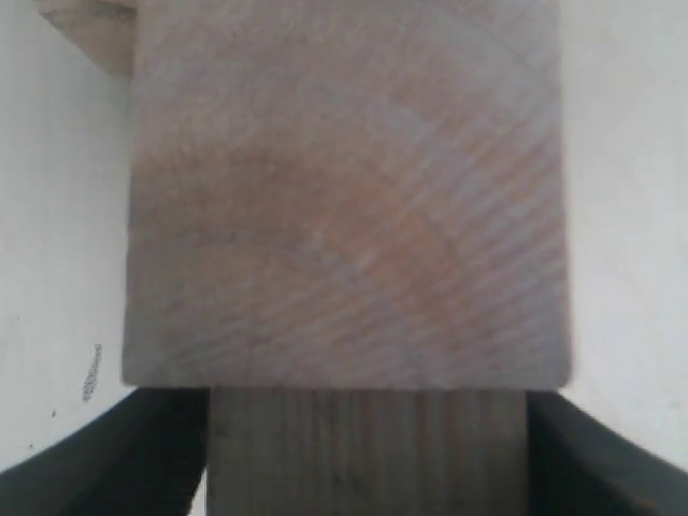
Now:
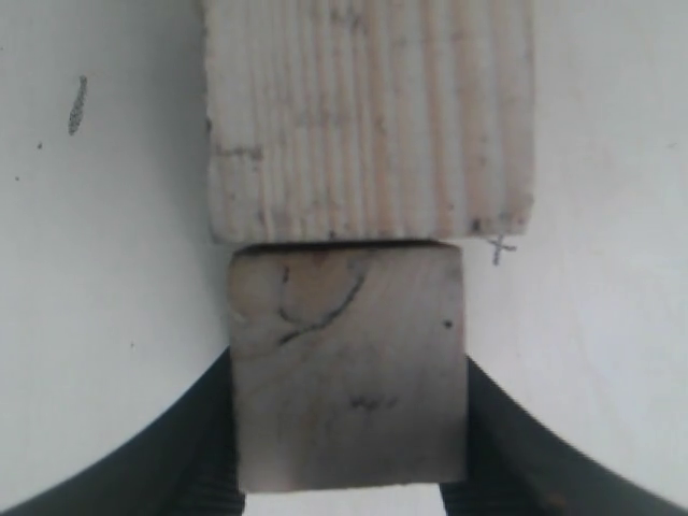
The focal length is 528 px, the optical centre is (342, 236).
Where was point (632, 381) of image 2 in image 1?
out of view
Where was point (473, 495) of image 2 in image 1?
on the gripper
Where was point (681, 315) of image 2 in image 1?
out of view
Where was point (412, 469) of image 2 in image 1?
on the gripper
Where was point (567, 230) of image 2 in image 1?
hidden
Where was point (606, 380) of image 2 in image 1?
out of view
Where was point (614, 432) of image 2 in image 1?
out of view
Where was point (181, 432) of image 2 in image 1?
on the gripper
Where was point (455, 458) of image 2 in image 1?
on the gripper
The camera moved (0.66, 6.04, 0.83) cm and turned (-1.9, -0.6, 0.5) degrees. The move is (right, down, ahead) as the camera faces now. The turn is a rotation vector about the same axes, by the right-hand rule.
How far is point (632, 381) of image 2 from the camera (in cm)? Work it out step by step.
Match in image 1: out of view, so can't triangulate
Depth ≈ 13.5 cm
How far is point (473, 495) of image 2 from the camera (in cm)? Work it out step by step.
Match in image 1: it moves with the camera, so can't triangulate
Depth ≈ 6.5 cm
